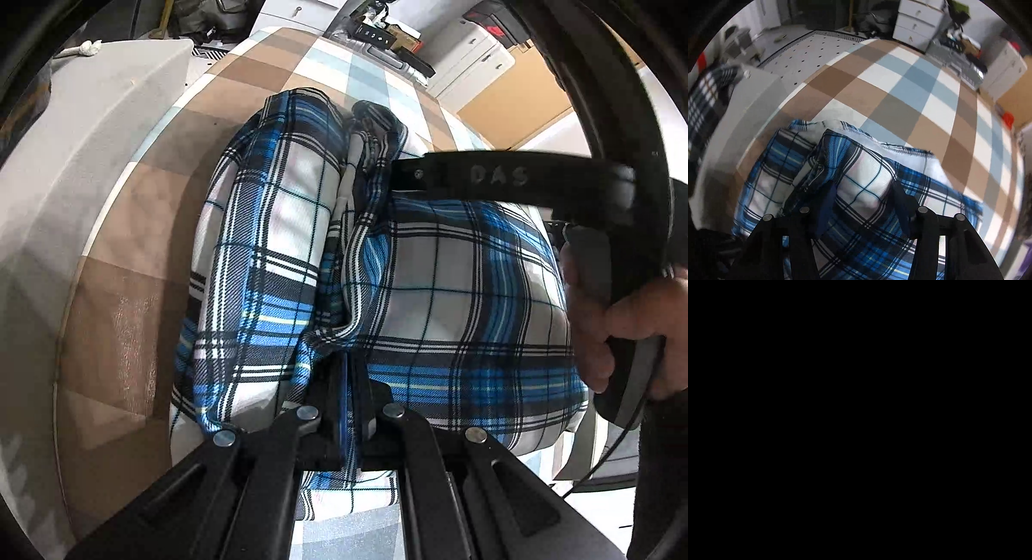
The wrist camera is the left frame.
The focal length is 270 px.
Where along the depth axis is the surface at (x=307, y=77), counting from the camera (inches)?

7.9 in

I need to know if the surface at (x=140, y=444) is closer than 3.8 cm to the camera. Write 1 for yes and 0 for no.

0

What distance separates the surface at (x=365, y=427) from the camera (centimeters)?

7.4 cm

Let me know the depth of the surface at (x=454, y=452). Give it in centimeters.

6.3 cm

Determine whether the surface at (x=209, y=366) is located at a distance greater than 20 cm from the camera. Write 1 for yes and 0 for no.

0

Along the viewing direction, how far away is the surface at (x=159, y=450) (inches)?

3.1 in

